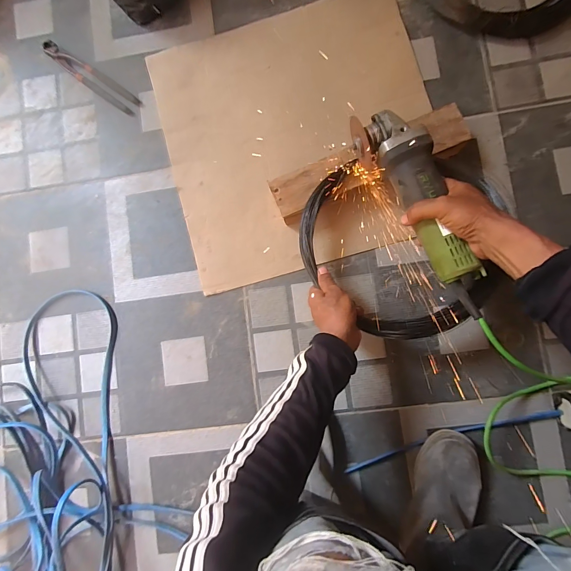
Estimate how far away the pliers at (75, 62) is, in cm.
65.3
